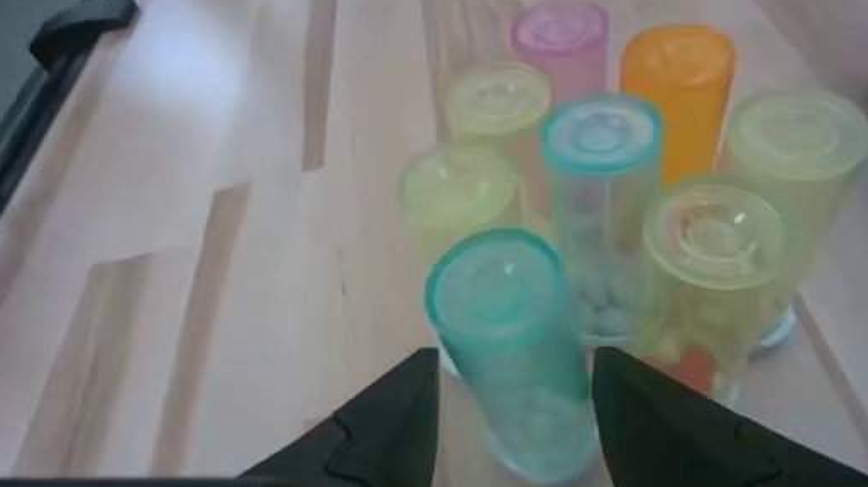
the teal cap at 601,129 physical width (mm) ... 21
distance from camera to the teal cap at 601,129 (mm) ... 101
